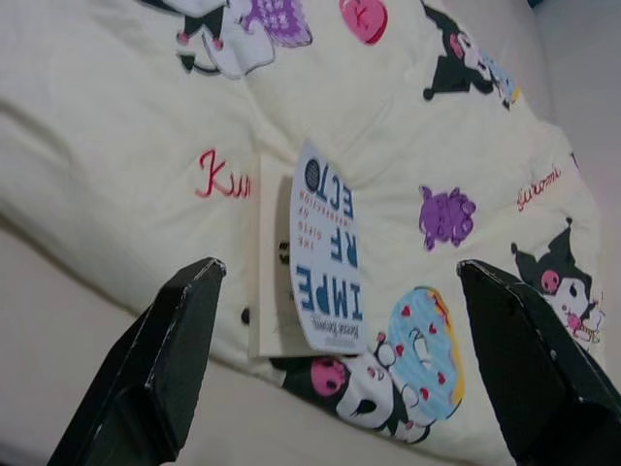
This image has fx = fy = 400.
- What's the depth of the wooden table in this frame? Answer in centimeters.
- no wooden table in this image
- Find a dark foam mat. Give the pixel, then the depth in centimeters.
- can't see any dark foam mat
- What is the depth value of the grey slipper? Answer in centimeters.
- not found
